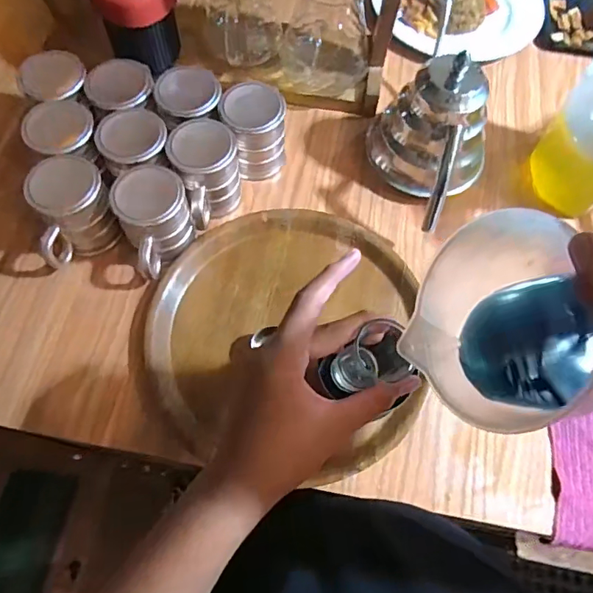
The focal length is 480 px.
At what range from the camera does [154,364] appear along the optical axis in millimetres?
479

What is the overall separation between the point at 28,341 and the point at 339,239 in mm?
351

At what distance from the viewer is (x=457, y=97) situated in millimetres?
504

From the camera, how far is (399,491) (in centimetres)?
45.4

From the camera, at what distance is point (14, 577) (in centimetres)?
85.4

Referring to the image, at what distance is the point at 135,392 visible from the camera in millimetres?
479

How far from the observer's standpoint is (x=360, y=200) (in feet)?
1.921

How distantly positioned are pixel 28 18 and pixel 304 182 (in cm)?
50.9

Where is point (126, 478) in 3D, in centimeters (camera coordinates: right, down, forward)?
(-32.7, 35.0, 91.8)

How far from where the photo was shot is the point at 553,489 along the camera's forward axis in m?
0.456

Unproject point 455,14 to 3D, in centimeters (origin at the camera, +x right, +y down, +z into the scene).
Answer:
(22.7, -40.4, 68.4)

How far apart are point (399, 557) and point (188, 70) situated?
51.9 centimetres

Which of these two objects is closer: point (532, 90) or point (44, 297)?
point (44, 297)

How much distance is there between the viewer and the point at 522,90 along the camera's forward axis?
0.670 metres

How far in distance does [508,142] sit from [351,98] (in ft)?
0.714

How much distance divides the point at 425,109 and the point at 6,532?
95.5cm

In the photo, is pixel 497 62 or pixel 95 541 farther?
pixel 95 541

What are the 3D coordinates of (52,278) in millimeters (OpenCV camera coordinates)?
(-265, -20, 518)

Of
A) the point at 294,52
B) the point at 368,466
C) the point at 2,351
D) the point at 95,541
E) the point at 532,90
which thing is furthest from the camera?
the point at 95,541

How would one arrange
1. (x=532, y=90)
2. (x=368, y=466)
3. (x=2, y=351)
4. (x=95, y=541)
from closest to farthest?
1. (x=368, y=466)
2. (x=2, y=351)
3. (x=532, y=90)
4. (x=95, y=541)

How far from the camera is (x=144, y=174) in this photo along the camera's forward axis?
0.478 meters

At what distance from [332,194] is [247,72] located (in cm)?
20.7

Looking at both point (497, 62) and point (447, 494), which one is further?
point (497, 62)
